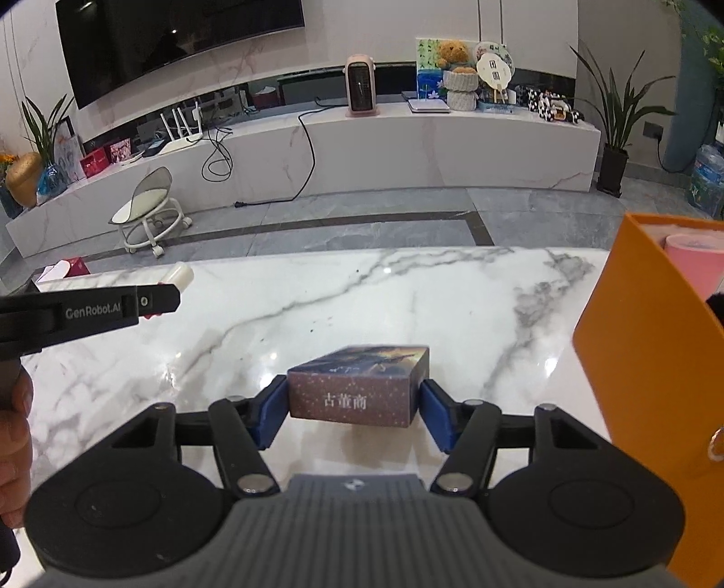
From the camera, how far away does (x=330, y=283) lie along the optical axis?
0.310 metres

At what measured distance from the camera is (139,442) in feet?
0.232

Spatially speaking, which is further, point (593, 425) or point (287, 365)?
point (287, 365)

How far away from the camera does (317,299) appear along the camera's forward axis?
296 millimetres

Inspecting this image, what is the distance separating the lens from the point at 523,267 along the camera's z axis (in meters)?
0.304

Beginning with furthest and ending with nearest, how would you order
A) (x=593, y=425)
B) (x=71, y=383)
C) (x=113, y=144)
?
(x=113, y=144)
(x=71, y=383)
(x=593, y=425)

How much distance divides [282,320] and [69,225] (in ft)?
6.476

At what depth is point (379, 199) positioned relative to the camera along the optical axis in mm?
1266

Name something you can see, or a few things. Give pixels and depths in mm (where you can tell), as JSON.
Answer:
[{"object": "box", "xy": [359, 384], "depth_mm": 118}, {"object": "orange container", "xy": [647, 362]}]

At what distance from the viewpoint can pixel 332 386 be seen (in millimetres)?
121

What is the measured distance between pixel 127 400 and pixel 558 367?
0.347 metres

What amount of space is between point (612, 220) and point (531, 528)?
4.836 ft

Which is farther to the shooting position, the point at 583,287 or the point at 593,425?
the point at 583,287

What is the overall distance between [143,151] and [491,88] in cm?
160.0

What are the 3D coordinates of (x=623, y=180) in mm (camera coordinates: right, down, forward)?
(1420, -629, 1366)

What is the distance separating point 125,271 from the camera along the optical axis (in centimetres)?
37.3

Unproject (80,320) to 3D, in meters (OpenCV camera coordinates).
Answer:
(-0.107, 0.009, 0.097)

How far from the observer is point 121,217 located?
107.2 cm
